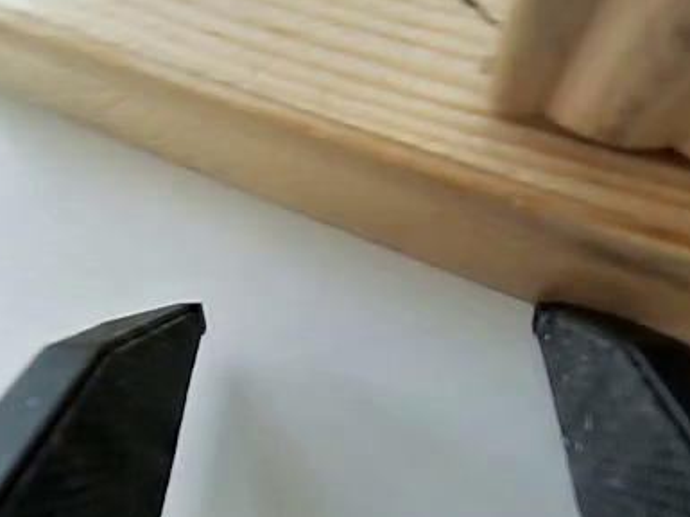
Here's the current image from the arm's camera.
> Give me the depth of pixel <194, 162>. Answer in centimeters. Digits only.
13.2
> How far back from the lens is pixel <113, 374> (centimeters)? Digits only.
7.1
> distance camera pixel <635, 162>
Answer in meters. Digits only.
0.080
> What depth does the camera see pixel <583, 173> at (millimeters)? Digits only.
80
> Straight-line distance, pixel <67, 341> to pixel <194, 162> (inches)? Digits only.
2.6
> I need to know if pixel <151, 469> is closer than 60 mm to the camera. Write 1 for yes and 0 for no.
0
